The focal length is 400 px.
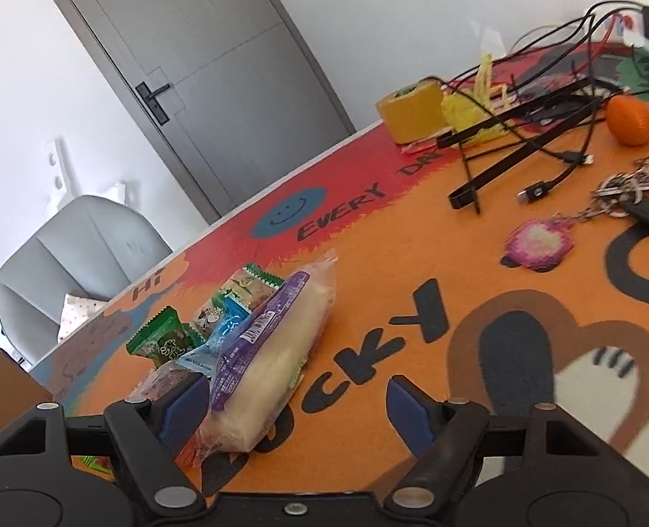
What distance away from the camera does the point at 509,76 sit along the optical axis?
18.30 inches

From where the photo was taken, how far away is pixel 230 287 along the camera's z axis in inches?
12.17

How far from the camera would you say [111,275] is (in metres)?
0.93

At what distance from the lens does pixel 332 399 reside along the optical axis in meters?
0.20

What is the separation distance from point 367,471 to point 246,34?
193.2cm

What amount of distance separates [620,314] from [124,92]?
76.79 inches

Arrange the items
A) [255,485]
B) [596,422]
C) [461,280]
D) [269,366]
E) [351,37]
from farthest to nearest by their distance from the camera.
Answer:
[351,37] > [461,280] > [269,366] > [255,485] > [596,422]

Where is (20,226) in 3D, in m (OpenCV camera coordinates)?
(-1.525, -0.210, 1.621)

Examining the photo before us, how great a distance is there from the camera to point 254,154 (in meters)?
1.89

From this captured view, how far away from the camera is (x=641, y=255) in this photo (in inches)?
6.59

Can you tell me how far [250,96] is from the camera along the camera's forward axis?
1.78 metres

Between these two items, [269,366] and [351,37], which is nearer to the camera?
[269,366]

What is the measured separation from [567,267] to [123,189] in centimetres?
188.3

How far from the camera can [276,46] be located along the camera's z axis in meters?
1.72

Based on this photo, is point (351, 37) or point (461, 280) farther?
point (351, 37)

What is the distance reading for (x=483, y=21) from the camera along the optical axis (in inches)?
27.30

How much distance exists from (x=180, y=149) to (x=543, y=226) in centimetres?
181.9

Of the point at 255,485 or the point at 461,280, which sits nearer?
the point at 255,485

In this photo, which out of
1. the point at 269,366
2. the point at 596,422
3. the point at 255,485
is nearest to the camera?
the point at 596,422

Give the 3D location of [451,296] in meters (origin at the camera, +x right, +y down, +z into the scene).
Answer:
(0.072, 0.018, 0.222)

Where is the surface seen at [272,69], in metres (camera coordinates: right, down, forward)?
(-0.233, -0.924, 1.758)

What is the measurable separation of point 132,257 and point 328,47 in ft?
3.94

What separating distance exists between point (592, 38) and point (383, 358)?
571mm
